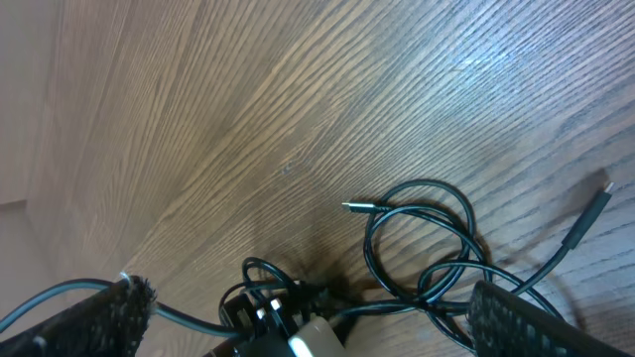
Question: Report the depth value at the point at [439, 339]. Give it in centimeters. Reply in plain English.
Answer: In this image, the depth of the point at [439, 339] is roughly 25.4 centimeters.

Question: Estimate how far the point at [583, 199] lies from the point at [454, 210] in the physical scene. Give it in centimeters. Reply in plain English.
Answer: Measured point to point, the point at [454, 210] and the point at [583, 199] are 7.1 centimeters apart.

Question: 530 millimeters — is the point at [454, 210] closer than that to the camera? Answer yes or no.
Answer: Yes

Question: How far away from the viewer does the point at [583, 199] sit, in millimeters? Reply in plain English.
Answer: Relative to the camera, the point at [583, 199] sits at a depth of 181 millimeters.

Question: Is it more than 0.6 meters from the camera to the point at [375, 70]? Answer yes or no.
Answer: No

